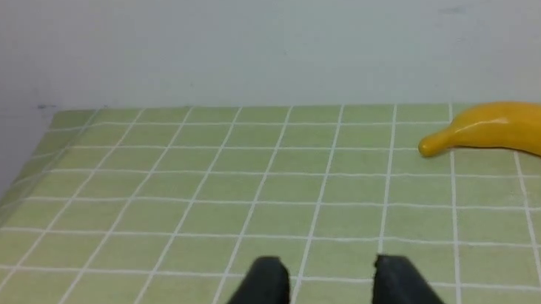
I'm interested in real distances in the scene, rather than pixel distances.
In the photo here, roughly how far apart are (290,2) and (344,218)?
0.209m

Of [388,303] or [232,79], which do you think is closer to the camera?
[388,303]

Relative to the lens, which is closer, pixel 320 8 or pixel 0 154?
pixel 320 8

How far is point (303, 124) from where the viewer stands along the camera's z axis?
567 mm

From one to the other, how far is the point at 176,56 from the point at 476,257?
1.086ft

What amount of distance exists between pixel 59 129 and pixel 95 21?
0.329ft

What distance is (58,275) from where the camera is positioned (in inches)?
16.53

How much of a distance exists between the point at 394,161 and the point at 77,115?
29.8 cm

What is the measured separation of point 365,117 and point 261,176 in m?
0.120

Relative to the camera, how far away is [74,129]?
598mm

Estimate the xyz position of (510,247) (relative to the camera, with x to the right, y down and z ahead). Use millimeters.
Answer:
(146, 58, 401)

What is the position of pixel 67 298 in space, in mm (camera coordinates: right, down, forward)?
(-117, 85, 399)

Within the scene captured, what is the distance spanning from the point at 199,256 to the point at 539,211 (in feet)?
0.730

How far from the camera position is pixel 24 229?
46.8 cm

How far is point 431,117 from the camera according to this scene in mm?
556

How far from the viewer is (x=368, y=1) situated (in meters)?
0.547

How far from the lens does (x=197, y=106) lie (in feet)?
2.054

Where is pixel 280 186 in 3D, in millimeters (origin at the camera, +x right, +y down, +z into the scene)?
(7, 25, 486)

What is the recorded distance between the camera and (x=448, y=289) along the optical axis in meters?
0.372

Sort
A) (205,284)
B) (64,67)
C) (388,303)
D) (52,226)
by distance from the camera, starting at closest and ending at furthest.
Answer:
(388,303)
(205,284)
(52,226)
(64,67)

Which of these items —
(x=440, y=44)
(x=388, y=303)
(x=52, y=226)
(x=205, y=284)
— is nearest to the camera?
(x=388, y=303)

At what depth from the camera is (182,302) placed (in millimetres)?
385
